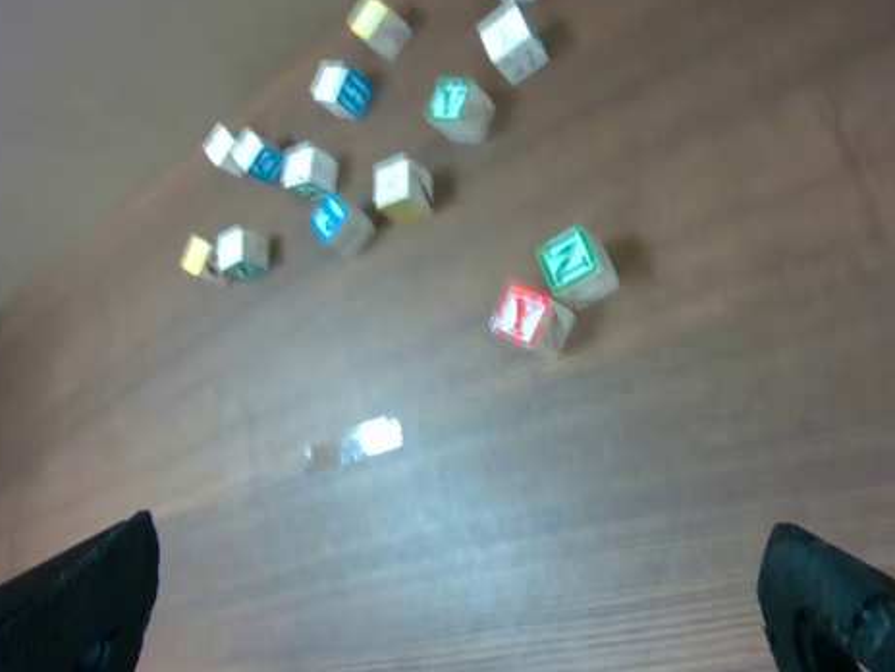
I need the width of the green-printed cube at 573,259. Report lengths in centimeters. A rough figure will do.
Approximately 3 cm.
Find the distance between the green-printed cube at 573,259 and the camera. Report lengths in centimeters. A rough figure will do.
Close to 34 cm.
